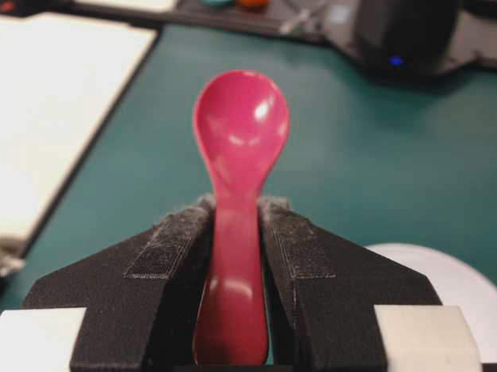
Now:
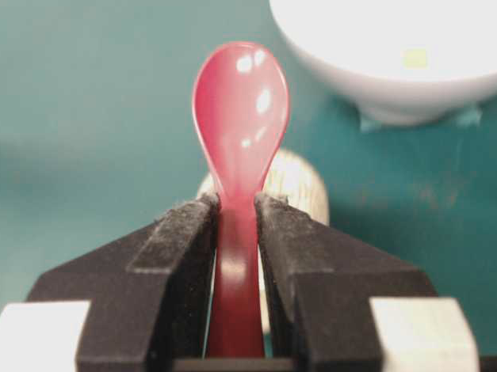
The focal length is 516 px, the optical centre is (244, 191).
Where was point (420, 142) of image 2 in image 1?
out of view
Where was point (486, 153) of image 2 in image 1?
out of view
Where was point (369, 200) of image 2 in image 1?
out of view
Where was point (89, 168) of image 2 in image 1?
out of view
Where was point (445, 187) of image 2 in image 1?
out of view
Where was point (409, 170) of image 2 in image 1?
out of view
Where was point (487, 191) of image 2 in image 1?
out of view
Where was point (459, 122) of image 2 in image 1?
out of view
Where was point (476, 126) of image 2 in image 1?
out of view
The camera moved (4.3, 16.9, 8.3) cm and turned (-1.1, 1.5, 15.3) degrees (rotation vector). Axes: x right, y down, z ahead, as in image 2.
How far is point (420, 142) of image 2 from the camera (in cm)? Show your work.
In image 1: out of view, so can't triangulate
Depth ≈ 28.4 cm
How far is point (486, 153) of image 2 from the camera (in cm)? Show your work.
In image 1: out of view, so can't triangulate
Depth ≈ 27.3 cm
